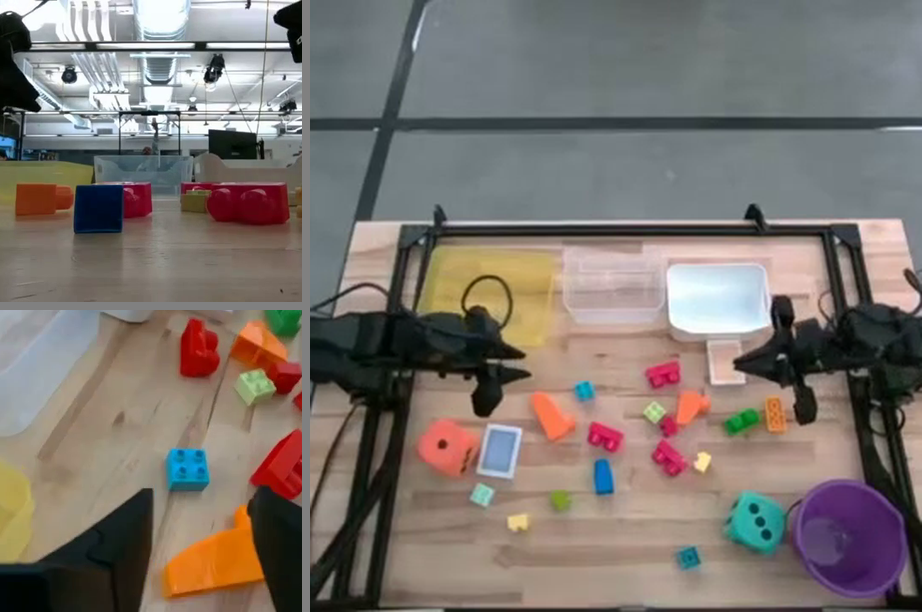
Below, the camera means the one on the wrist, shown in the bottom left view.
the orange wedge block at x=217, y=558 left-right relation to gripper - right
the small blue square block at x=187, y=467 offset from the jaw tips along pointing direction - 14.0 cm
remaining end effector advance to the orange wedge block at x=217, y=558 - 7.6 cm
